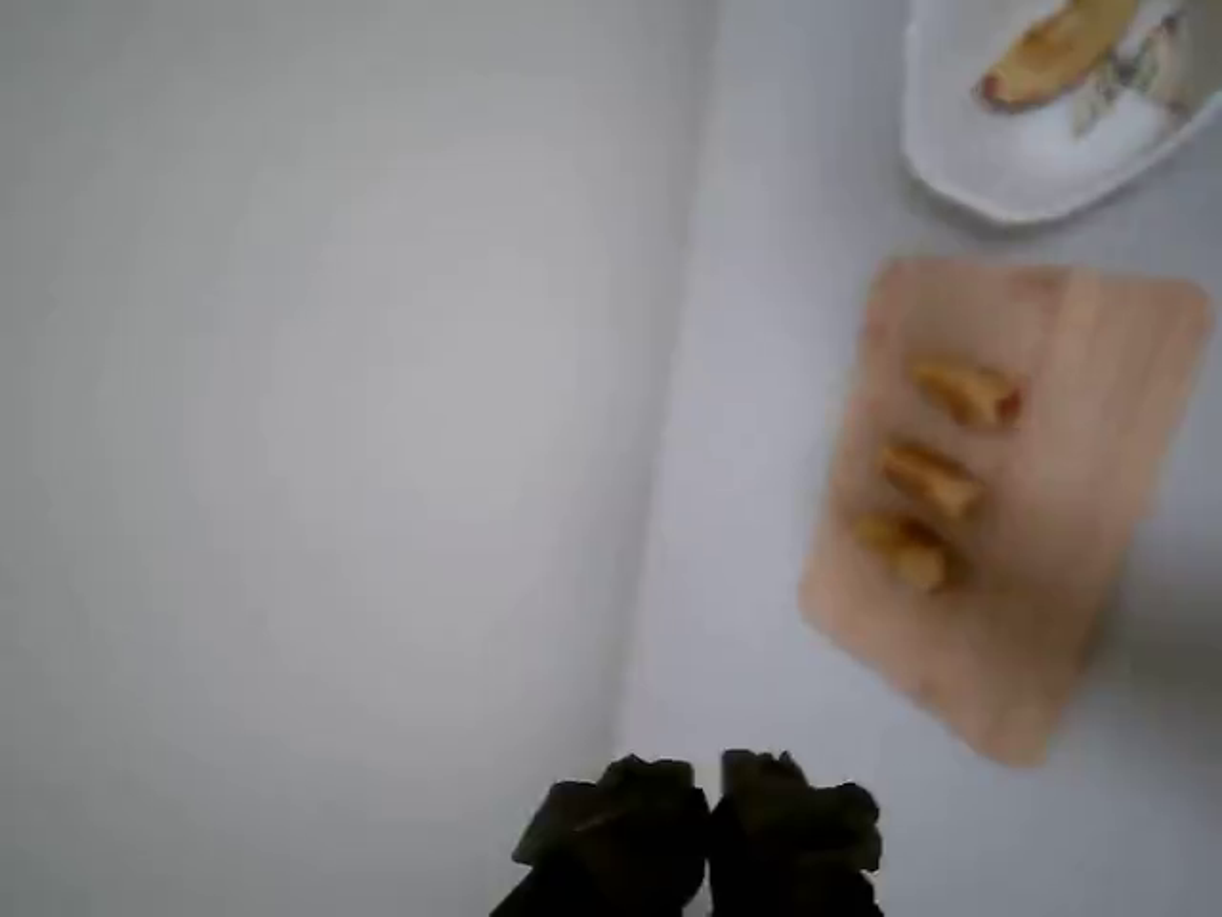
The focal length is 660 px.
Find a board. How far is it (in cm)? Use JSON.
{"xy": [1100, 348], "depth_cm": 24.9}
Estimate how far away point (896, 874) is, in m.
0.374
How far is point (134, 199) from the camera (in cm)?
39.3
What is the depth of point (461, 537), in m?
0.547
